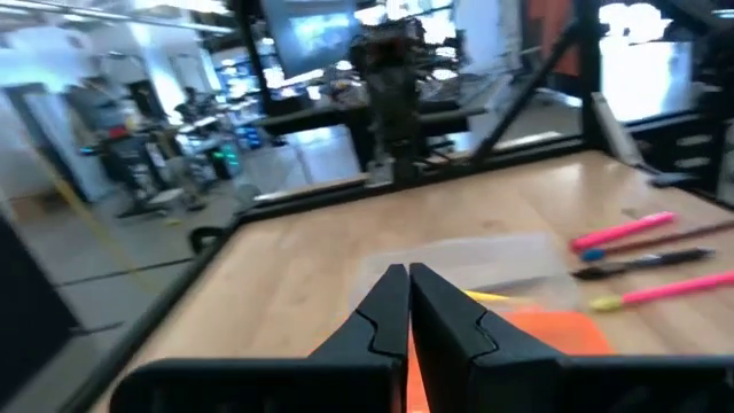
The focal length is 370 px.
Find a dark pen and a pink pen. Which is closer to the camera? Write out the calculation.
Dark pen: at (600, 271), depth ≈ 38.1 cm
Pink pen: at (615, 233), depth ≈ 43.2 cm
Depths: 38.1 < 43.2
Answer: dark pen
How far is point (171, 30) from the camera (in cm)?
433.2
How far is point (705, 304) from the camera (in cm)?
32.0
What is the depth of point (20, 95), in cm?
372.7
